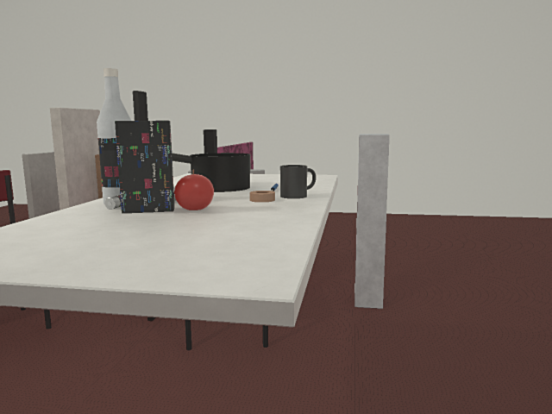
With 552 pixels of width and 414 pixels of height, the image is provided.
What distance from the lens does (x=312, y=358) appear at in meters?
2.070

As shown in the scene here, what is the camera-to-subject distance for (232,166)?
3.823 ft

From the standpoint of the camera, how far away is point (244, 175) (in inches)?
47.18

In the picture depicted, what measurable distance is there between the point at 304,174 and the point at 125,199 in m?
0.417

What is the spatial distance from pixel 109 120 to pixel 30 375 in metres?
1.550

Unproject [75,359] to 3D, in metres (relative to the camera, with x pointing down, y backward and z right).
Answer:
(0.726, -2.080, -0.957)

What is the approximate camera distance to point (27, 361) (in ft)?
6.761

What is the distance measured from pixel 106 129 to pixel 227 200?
310 mm

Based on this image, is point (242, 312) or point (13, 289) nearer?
point (242, 312)

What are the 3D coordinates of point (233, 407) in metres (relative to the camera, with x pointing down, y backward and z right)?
(0.788, -1.714, -0.168)

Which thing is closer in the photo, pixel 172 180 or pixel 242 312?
pixel 242 312

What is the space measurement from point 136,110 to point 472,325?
214.0 centimetres

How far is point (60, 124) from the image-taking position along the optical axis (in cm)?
263.1

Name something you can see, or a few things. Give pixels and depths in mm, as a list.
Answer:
- mug (295, 181): 1047 mm
- pot (220, 169): 1157 mm
- box (145, 166): 882 mm

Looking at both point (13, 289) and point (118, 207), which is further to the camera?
point (118, 207)

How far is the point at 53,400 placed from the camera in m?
1.766

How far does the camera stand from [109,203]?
933 mm

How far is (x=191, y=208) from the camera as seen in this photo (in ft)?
2.933
